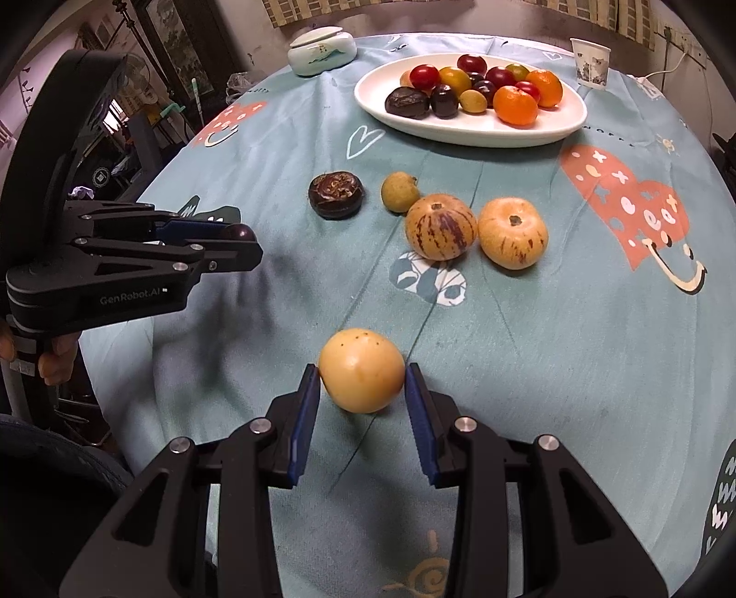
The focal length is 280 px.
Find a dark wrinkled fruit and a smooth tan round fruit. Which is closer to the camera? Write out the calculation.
Dark wrinkled fruit: pixel (336, 194), depth: about 19.2 cm
Smooth tan round fruit: pixel (361, 366), depth: about 10.5 cm
Compare the depths: 10.5 < 19.2
Closer to the camera: smooth tan round fruit
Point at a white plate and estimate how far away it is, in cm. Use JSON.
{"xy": [466, 129], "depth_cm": 17.0}
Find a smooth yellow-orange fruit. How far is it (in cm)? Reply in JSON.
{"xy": [440, 227], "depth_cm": 14.1}
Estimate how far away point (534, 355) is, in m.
0.128
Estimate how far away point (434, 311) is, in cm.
15.4
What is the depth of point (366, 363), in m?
0.105
